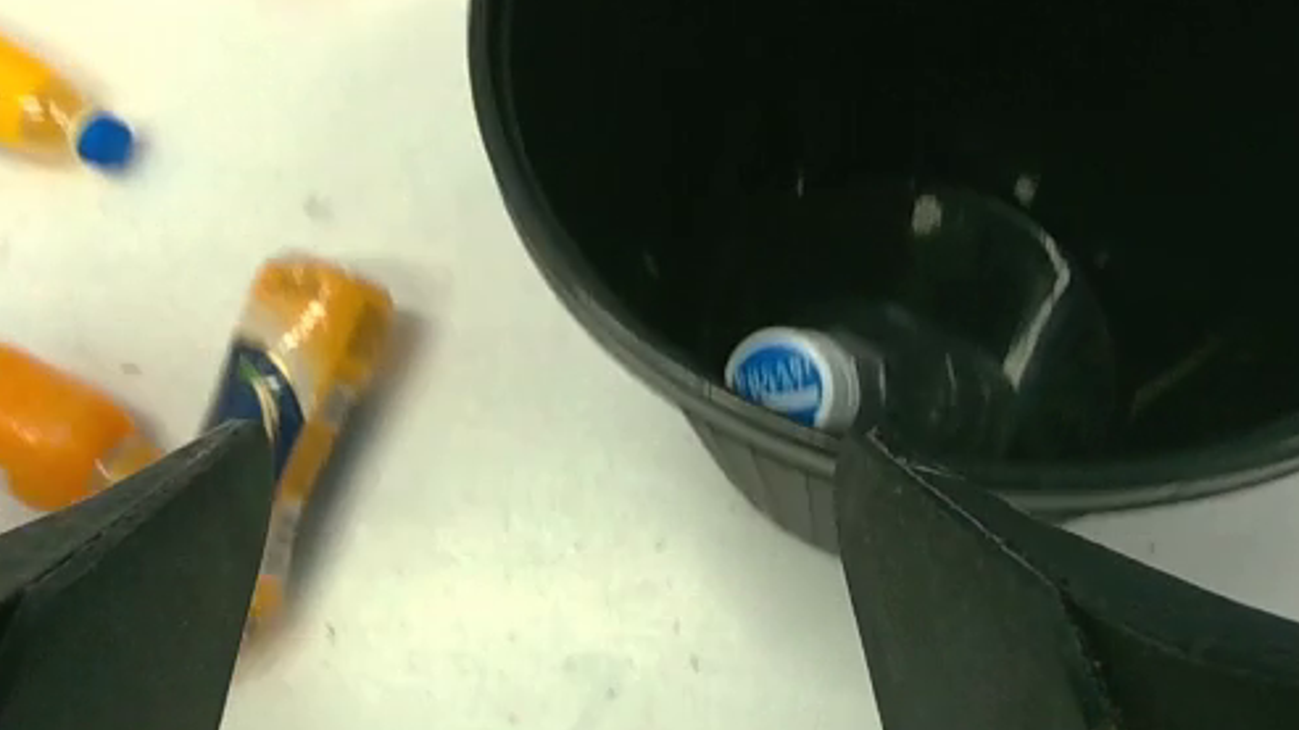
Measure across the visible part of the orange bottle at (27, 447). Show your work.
Actual size ≈ 5.9 cm
Edge pixels: (4, 488), (70, 374)
Apparent size = √((70 - 4)² + (488 - 374)²) = 132 px
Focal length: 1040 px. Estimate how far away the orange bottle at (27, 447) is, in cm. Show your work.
Distance from the camera = focal length · actual size / apparent size = 1040 · 5.9 / 132 = 46.5 cm
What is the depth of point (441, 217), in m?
0.538
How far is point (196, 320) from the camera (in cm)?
54.6
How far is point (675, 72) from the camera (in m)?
0.352
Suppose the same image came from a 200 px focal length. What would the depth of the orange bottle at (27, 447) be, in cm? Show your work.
Distance from the camera = focal length · actual size / apparent size = 200 · 5.9 / 132 = 8.9 cm
